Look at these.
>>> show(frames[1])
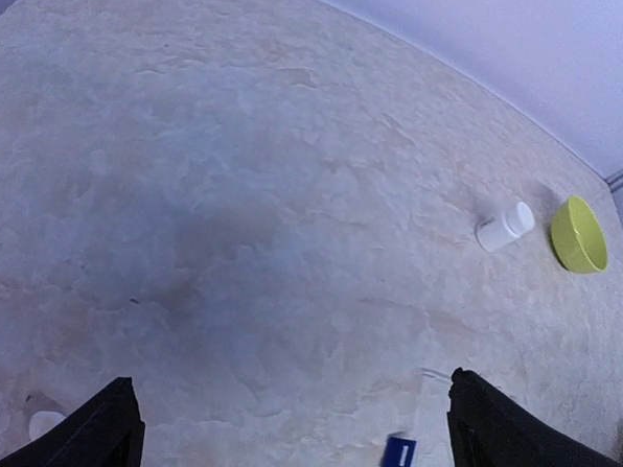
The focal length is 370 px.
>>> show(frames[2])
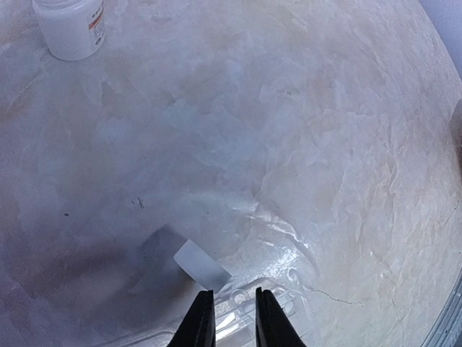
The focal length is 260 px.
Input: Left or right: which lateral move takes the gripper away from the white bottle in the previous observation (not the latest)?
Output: Left
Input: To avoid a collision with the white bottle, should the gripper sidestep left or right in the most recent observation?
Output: Right
